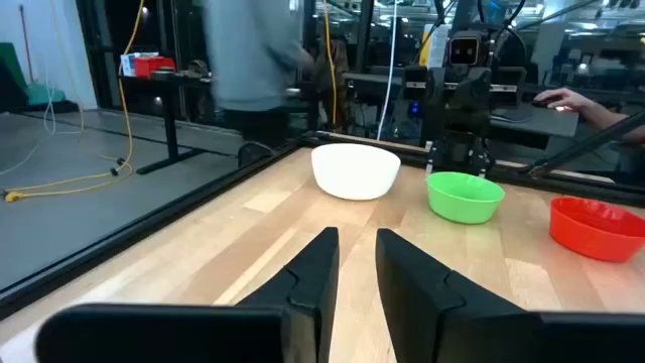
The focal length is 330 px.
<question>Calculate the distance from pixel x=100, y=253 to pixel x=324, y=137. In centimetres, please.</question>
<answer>58.8 cm.</answer>
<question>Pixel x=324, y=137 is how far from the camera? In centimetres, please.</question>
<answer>85.1 cm.</answer>
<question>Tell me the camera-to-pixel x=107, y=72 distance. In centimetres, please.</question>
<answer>403.6 cm.</answer>
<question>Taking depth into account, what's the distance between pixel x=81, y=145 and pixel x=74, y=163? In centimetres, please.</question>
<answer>52.4 cm.</answer>
